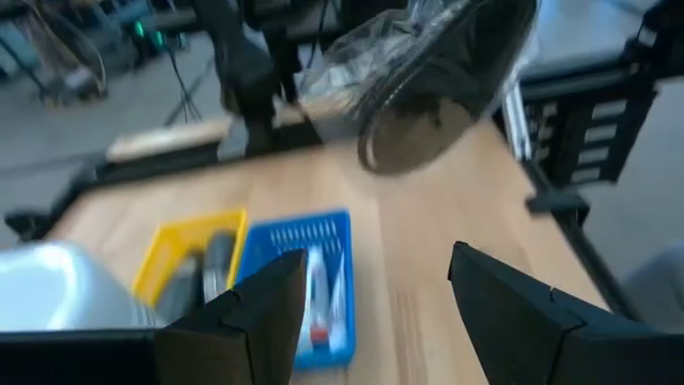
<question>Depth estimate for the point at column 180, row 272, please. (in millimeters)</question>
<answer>It's 390 mm away.</answer>
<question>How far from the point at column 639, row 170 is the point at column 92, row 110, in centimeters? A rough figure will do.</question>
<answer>The distance is about 436 cm.</answer>
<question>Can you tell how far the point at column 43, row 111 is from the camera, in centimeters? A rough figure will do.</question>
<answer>The camera is 380 cm from the point at column 43, row 111.</answer>
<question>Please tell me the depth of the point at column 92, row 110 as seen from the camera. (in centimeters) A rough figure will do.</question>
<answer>Looks like 347 cm.</answer>
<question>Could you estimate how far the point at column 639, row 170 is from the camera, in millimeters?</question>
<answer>1384 mm from the camera.</answer>
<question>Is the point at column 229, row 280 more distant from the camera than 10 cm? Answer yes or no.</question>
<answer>Yes</answer>
